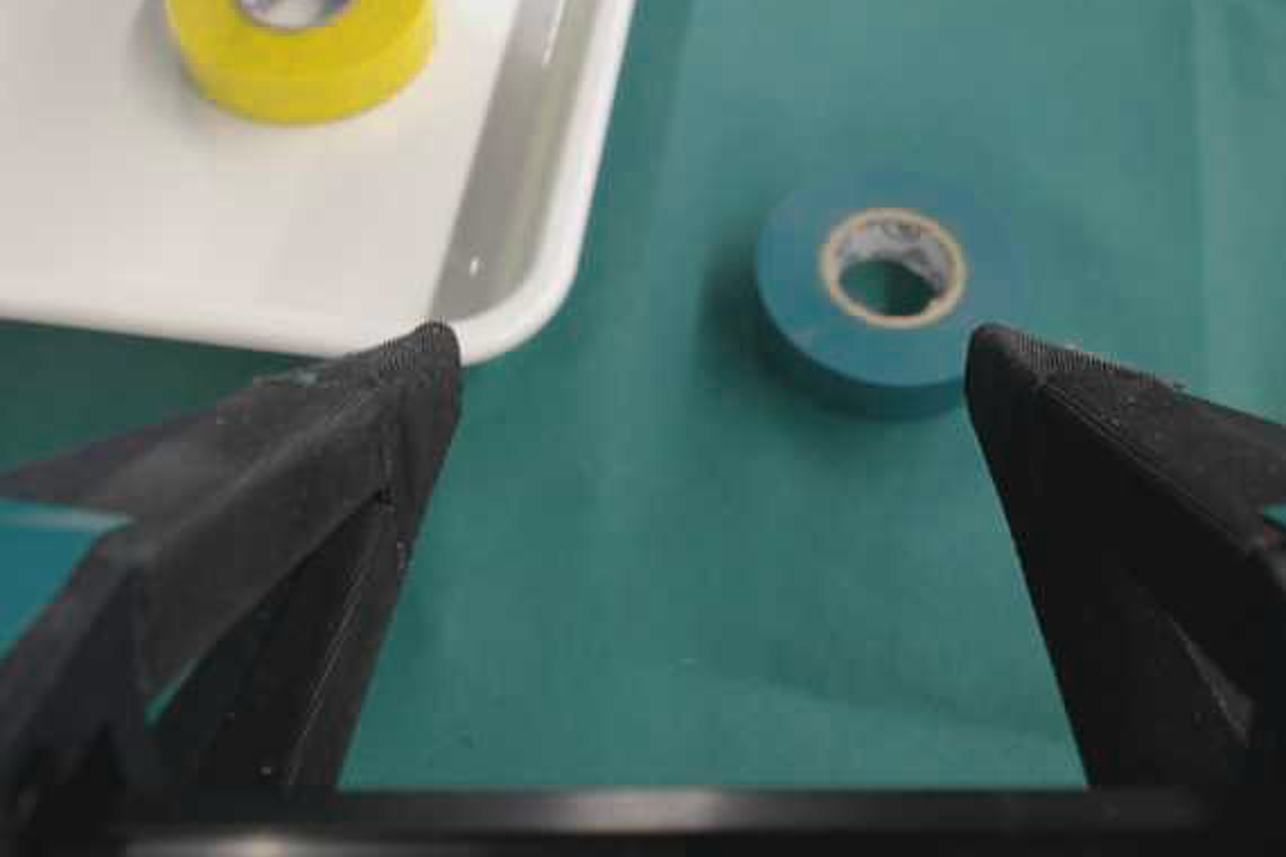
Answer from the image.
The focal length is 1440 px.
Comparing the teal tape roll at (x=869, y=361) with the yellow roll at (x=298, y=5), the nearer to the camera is the teal tape roll.
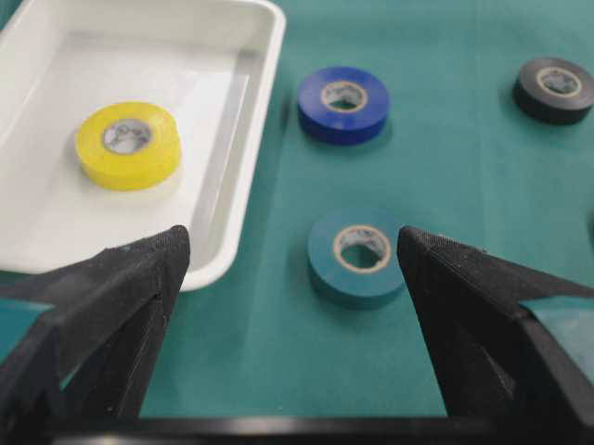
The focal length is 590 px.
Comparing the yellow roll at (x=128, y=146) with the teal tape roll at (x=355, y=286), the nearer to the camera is the teal tape roll.
